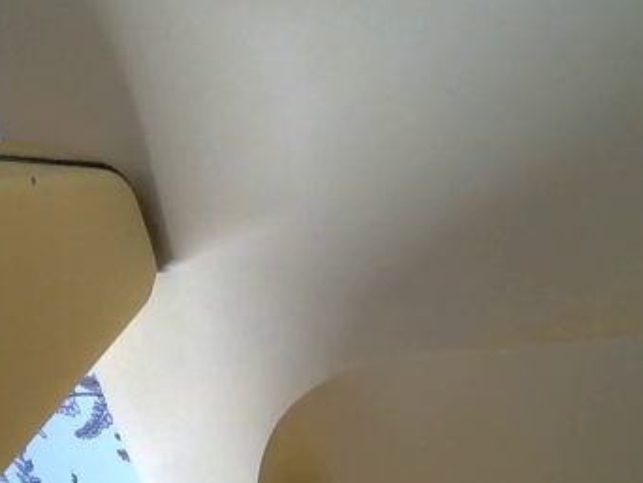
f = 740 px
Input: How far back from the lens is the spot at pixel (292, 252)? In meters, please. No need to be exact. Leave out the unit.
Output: 0.07
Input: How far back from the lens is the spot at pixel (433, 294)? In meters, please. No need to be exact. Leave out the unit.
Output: 0.07
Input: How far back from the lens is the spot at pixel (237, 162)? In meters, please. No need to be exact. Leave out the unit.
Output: 0.08
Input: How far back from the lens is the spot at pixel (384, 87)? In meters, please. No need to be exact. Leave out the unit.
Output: 0.06
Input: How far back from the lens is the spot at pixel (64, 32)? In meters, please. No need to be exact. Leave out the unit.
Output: 0.09
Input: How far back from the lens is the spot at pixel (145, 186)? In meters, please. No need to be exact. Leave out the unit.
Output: 0.09
